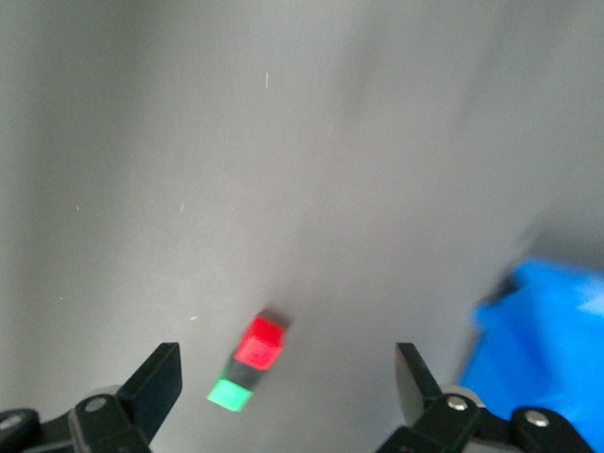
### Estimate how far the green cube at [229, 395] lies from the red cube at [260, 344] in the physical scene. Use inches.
3.4 in

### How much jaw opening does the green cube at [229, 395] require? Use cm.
4.3 cm

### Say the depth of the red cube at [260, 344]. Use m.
0.378 m

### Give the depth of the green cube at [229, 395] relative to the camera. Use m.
0.413 m

